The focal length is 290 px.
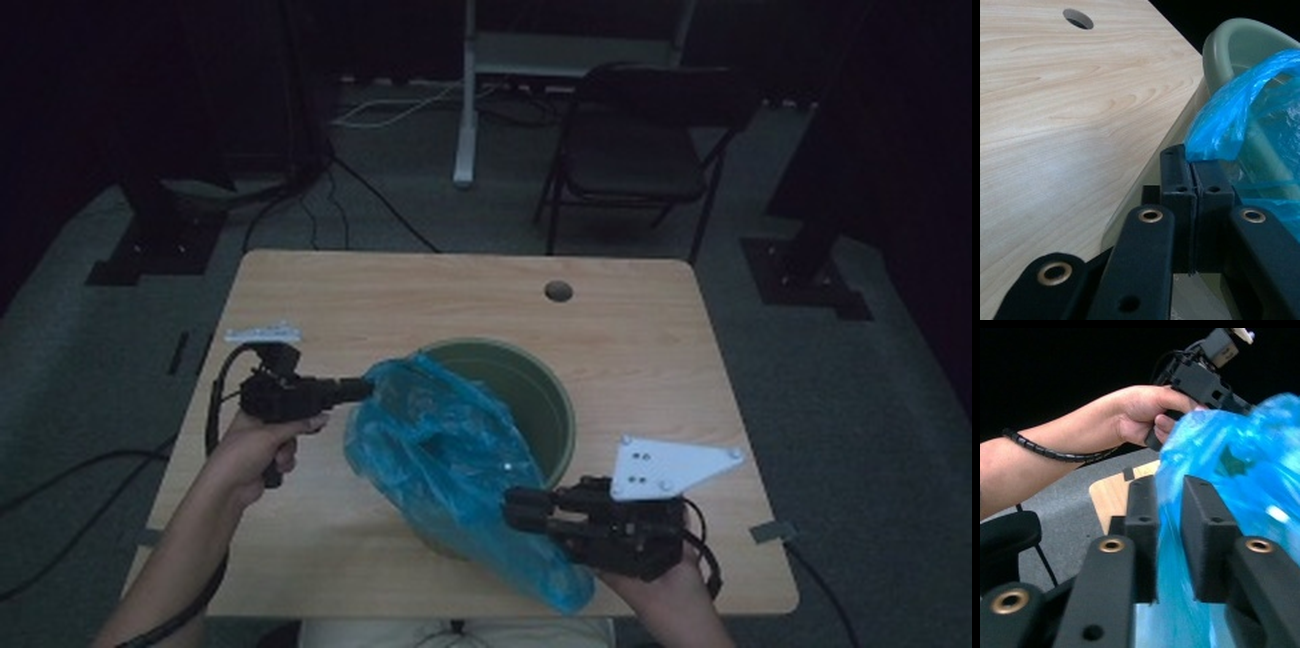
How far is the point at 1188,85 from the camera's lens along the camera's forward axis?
509mm

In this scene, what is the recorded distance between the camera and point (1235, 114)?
110 mm

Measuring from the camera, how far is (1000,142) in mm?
275

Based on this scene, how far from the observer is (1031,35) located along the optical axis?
383 millimetres

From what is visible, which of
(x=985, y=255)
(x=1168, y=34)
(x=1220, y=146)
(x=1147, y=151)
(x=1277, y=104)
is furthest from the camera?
(x=1168, y=34)

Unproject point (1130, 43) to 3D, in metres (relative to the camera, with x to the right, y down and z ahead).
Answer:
(-0.016, -0.200, 0.495)

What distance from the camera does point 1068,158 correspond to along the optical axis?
300 mm

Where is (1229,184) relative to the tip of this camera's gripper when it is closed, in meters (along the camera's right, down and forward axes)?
(0.009, 0.001, -0.029)

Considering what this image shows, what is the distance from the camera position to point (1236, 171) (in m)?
0.12

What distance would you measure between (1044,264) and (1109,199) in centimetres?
23.5

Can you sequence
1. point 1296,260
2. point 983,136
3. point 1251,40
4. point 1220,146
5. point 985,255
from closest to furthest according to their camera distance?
1. point 1296,260
2. point 1220,146
3. point 1251,40
4. point 985,255
5. point 983,136

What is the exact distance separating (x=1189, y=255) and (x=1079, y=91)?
0.32 m

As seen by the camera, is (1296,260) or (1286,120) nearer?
(1296,260)

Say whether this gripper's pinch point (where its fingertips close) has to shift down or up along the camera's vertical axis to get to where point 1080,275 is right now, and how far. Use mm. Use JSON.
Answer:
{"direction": "down", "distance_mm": 16}

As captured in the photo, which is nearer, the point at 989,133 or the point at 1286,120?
the point at 1286,120

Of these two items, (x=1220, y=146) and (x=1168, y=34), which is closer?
(x=1220, y=146)

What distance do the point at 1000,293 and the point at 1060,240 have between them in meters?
0.06

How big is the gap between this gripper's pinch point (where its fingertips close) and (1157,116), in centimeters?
31.0

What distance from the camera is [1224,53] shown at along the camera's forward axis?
124 millimetres

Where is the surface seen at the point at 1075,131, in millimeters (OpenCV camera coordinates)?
(-71, -32, 324)

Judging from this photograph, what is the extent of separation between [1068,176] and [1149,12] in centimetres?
47.1

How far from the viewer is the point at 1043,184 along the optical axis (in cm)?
27.0

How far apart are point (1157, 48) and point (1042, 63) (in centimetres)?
24.8

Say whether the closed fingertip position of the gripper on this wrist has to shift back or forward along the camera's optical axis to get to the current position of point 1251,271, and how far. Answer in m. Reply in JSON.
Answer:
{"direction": "back", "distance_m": 0.053}

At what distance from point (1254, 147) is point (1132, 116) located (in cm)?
27.7

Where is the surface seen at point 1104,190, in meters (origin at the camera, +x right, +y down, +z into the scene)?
(-0.035, 0.031, 0.298)

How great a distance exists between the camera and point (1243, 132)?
0.11 meters
